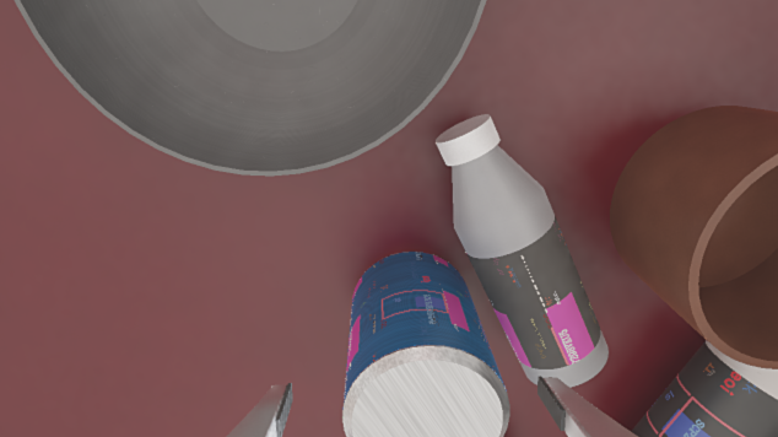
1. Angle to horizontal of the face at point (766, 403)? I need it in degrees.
29 deg
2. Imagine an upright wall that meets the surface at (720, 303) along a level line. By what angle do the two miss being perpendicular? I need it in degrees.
89 deg
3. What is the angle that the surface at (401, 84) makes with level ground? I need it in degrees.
53 deg
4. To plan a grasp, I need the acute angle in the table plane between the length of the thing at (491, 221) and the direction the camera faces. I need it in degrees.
22 deg
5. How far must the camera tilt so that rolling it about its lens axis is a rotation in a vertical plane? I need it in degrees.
71 deg
